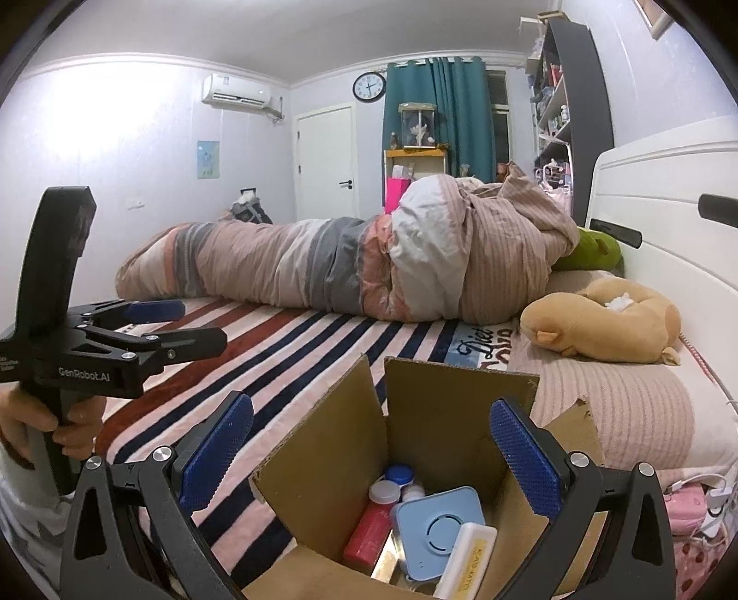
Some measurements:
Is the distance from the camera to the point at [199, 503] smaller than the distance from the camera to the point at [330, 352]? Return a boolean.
True
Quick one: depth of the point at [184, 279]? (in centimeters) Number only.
83.7
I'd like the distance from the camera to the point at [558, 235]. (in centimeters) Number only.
53.3
